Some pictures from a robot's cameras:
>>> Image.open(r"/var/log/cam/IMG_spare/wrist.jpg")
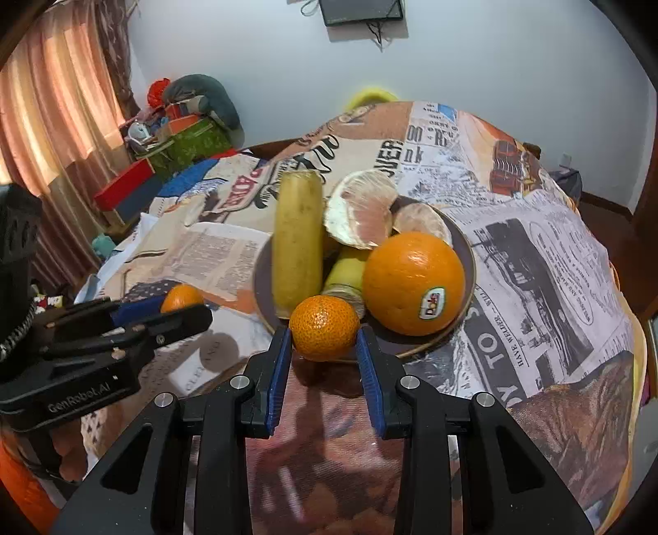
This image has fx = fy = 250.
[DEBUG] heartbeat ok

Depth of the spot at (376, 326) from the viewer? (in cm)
18.0

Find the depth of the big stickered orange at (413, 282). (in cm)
12.9

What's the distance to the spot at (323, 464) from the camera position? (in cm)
11.8

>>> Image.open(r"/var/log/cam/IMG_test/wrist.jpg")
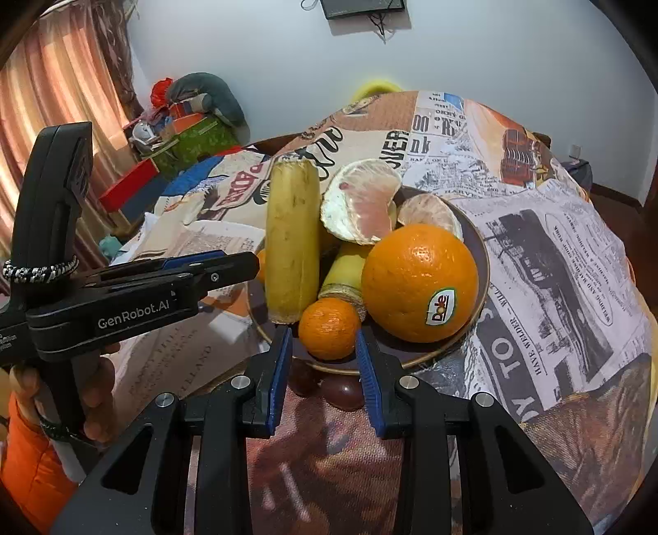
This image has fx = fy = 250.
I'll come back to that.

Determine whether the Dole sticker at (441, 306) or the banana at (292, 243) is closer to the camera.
Dole sticker

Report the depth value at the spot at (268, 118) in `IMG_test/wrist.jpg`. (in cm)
138.7

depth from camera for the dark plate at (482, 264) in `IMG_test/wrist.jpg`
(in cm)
15.6

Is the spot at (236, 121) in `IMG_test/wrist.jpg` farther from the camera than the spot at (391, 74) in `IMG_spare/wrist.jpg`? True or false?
true

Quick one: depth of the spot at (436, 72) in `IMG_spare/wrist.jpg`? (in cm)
90.6

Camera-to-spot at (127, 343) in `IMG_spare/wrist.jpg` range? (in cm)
8.8

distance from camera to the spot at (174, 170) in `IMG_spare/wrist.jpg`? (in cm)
132.6

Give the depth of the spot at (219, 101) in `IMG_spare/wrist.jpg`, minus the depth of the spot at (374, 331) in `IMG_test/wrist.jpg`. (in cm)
107.0

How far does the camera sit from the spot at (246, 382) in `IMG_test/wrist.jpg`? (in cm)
7.7

